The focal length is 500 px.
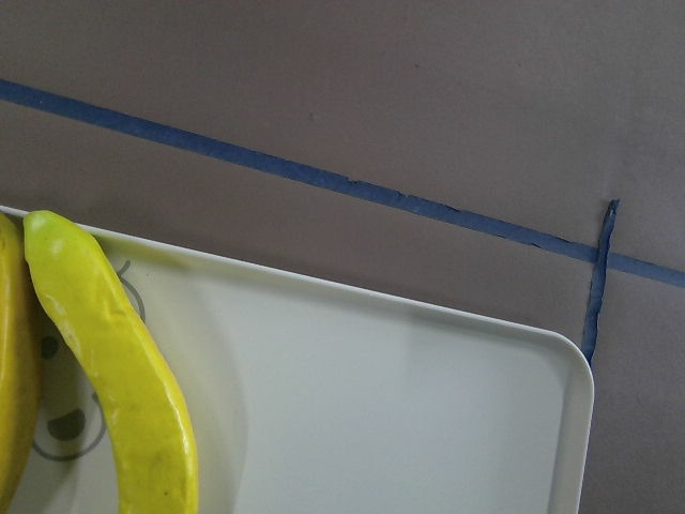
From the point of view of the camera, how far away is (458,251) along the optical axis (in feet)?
0.953

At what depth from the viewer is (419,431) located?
0.275 meters

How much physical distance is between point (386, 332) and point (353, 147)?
0.346ft

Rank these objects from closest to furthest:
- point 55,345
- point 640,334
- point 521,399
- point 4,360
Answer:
point 4,360, point 55,345, point 521,399, point 640,334

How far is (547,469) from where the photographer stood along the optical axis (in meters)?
0.290

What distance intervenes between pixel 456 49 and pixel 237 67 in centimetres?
13.2

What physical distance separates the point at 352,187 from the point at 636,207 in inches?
7.41

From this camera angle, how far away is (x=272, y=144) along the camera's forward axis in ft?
0.890

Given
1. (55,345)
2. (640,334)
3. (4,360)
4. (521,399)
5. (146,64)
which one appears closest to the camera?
(4,360)

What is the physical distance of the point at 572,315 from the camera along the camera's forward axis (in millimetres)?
303

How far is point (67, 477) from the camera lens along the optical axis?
235 mm

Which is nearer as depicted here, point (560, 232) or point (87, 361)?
point (87, 361)

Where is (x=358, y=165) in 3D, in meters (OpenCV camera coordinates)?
(0.009, -0.053, 0.281)

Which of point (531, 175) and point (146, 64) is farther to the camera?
point (531, 175)

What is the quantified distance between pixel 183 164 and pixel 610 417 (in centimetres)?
29.0

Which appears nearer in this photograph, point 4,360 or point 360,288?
point 4,360

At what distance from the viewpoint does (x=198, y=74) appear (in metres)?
0.265

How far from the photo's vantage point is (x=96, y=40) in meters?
0.255

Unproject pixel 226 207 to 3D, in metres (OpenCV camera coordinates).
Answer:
(-0.062, -0.028, 0.263)

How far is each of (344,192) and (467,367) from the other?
122 mm

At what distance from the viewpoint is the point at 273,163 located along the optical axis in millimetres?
271

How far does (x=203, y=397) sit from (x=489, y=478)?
16.5 centimetres

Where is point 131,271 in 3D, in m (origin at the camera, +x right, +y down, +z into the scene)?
(-0.106, 0.006, 0.249)
